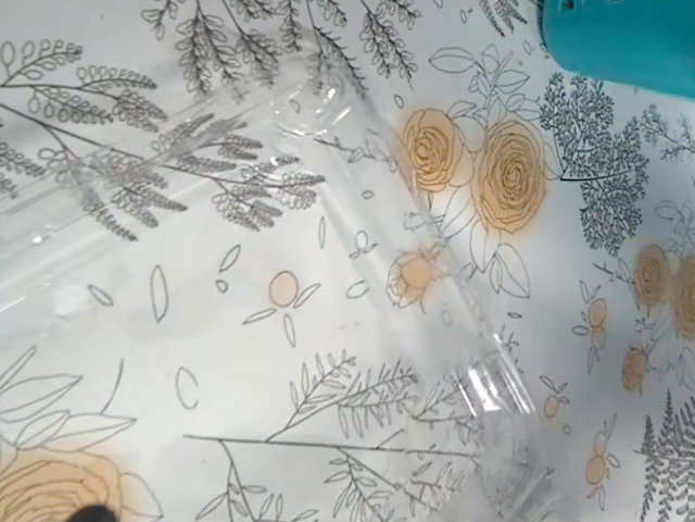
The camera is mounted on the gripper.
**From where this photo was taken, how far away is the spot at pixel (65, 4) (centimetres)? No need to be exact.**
18 cm

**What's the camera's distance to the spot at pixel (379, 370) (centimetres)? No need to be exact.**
24 cm

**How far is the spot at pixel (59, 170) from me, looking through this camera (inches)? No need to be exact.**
7 in

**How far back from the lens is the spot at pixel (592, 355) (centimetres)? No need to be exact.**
31 cm

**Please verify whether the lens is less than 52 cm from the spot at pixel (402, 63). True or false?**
True

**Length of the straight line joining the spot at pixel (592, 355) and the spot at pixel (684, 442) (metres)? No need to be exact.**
0.09 m

